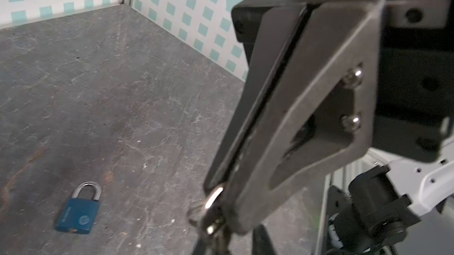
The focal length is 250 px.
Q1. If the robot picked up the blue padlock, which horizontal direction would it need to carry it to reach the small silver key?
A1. right

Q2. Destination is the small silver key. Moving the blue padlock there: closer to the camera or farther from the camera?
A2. closer

